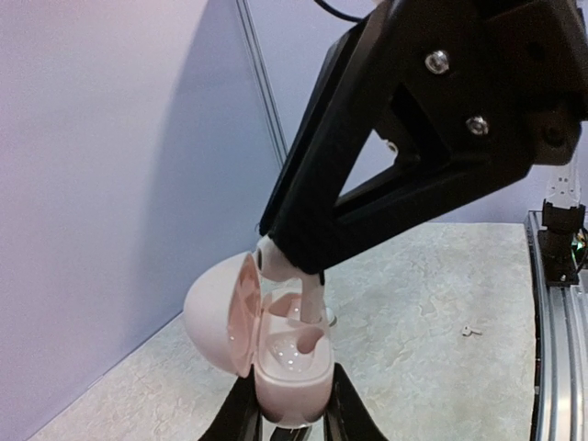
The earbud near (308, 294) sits 9 centimetres from the camera.
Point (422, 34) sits 6 centimetres from the camera.
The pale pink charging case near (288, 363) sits 7 centimetres from the camera.
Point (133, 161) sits 61 centimetres from the camera.
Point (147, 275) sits 64 centimetres from the camera.
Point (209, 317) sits 7 centimetres from the camera.
